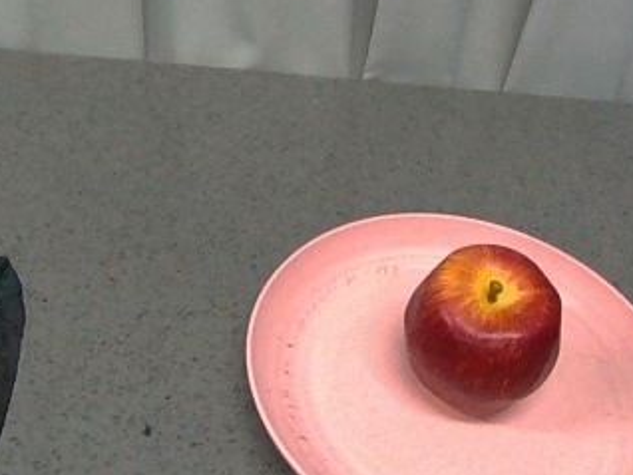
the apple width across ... 8.2 cm
